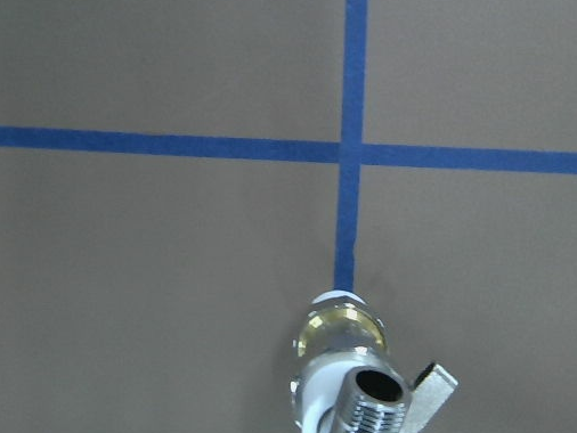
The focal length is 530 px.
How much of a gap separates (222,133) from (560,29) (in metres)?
0.159

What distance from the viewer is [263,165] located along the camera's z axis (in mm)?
252

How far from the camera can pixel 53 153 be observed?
0.258m

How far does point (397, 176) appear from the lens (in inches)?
9.76

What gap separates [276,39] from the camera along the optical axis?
240 mm

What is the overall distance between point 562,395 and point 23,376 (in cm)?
27.9

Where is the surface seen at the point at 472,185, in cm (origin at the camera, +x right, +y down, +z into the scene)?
(8.6, -1.5, 24.6)

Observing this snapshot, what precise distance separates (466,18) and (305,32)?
0.237ft

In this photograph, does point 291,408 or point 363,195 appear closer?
point 363,195

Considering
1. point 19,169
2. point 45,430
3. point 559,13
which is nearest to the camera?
point 559,13

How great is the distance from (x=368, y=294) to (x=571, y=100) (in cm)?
12.9

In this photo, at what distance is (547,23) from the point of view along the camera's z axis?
0.231 meters

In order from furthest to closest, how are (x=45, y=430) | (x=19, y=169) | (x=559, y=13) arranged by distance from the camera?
(x=45, y=430)
(x=19, y=169)
(x=559, y=13)

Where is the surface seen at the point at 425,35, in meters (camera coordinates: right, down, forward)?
(0.062, -0.081, 0.235)

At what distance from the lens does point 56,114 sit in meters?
0.255

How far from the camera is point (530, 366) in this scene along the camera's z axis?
26.1 centimetres

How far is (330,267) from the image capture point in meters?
0.259

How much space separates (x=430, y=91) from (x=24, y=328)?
0.238m

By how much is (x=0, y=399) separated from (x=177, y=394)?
0.323 ft

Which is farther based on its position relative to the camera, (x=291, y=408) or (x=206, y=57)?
(x=291, y=408)

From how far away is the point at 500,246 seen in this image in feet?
0.822

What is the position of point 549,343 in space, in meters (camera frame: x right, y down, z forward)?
(0.127, 0.062, 0.258)
